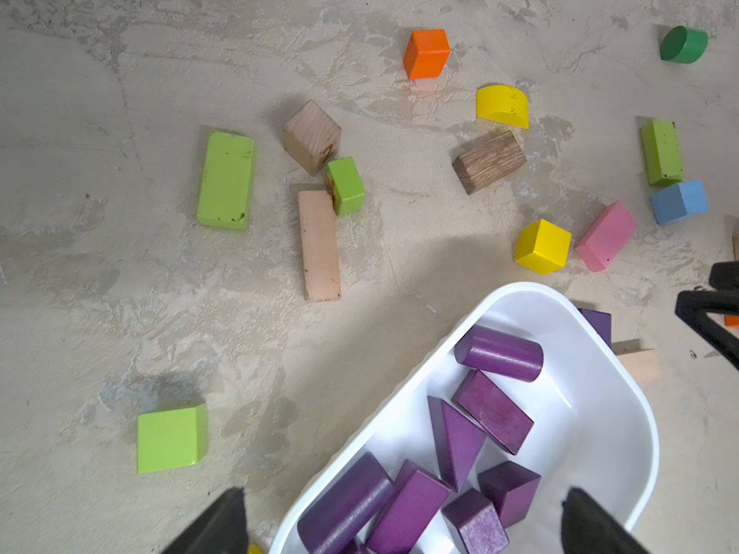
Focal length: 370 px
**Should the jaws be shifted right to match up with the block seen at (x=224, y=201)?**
no

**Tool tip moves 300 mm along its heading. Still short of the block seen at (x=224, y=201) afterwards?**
no

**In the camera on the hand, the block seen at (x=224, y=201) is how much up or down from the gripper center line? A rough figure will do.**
up: 30 mm

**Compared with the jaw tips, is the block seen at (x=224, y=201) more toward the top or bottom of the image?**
top

